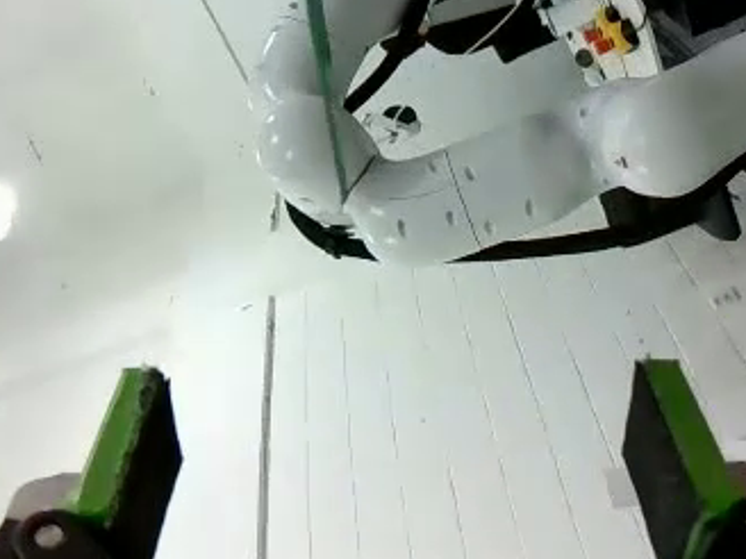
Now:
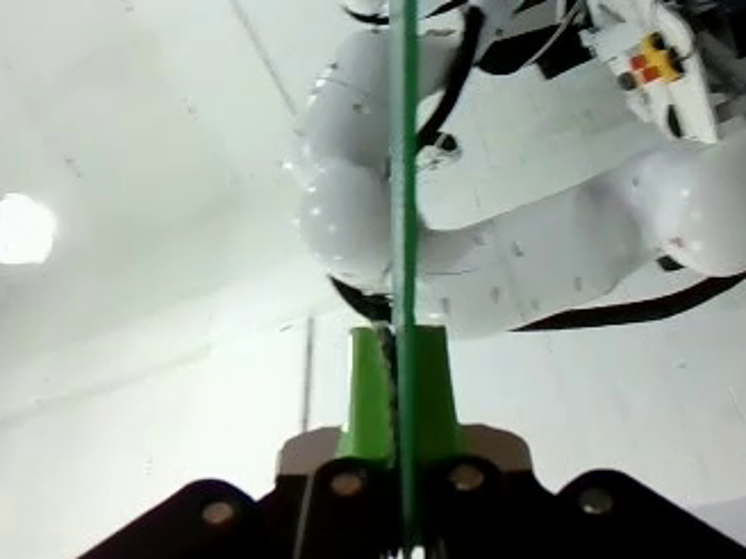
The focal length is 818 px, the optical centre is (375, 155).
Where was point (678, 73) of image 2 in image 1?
[632, 45]
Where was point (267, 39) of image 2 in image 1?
[229, 22]
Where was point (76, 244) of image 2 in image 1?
[38, 224]
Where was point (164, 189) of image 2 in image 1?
[126, 172]
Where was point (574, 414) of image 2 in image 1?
[533, 389]
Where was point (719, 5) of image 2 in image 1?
out of view
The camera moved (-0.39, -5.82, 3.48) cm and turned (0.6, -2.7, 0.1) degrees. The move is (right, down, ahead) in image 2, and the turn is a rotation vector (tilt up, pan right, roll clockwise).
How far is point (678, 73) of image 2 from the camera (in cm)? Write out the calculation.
Same point in image 1: (632, 45)
Lens distortion: too large to triangulate
Depth by eye: about 191.7 cm
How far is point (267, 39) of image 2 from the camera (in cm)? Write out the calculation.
Same point in image 1: (229, 22)
Lens distortion: small
Without the rotation = (229, 22) rotated by (-0.6, 2.7, -0.1) degrees = (268, 32)
Disparity in y = 32 - 39 = -7 px, too small to triangulate
Depth by eye: about 547.8 cm
